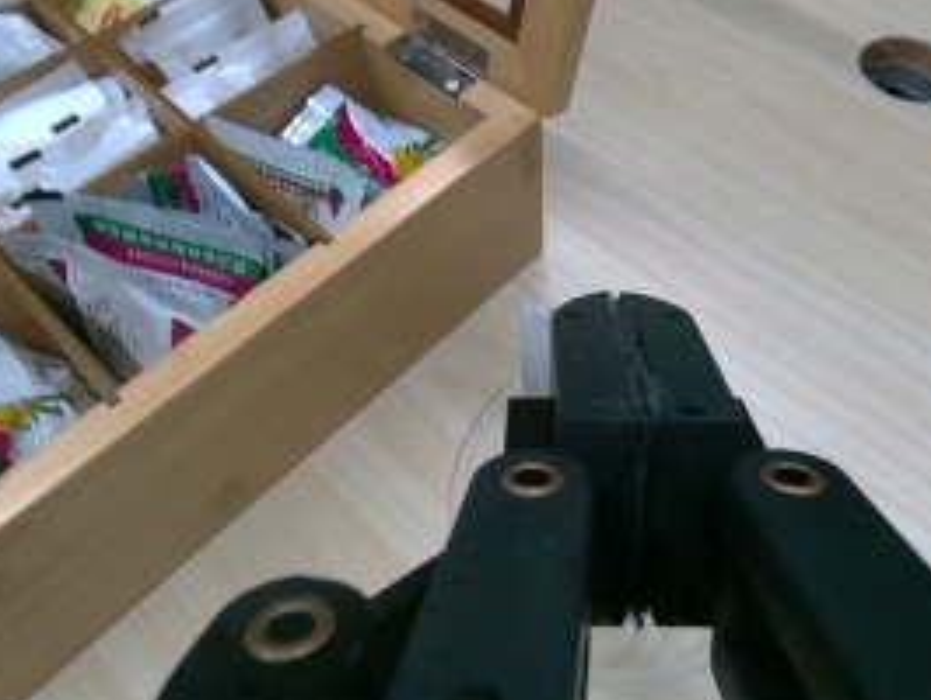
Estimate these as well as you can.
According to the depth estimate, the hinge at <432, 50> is 10.6 inches from the camera.
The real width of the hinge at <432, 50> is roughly 0.8 inches.
